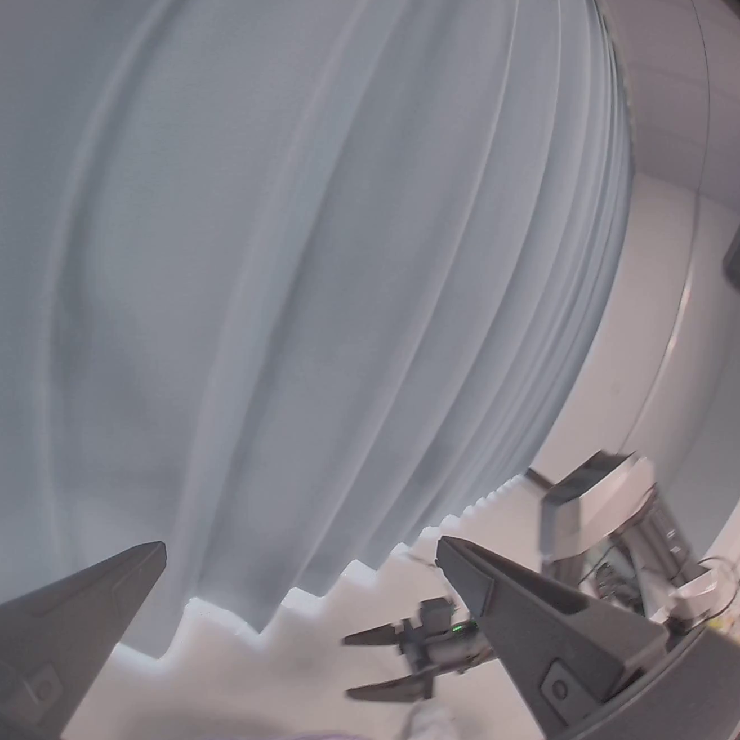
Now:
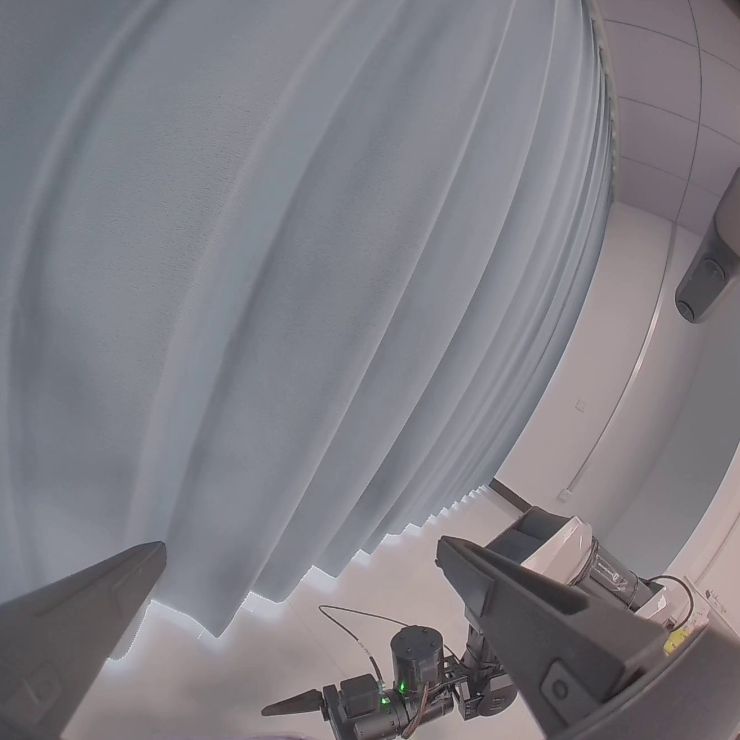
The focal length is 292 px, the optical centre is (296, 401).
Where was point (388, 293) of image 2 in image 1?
[433, 273]
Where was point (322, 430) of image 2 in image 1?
[371, 417]
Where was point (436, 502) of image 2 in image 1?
[475, 491]
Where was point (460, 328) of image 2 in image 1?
[499, 310]
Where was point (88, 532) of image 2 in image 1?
[134, 530]
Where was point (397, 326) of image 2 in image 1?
[439, 309]
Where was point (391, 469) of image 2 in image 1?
[432, 458]
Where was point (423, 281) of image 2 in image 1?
[462, 262]
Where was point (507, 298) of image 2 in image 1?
[543, 278]
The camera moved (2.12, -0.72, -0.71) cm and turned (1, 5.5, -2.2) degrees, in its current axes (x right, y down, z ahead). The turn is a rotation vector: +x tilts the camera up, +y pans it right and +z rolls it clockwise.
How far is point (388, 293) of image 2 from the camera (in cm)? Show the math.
In image 1: (433, 273)
Lens distortion: too large to triangulate
Depth ≈ 27.9 cm
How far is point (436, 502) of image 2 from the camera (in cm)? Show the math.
In image 1: (475, 491)
Lens distortion: too large to triangulate
Depth ≈ 109.7 cm
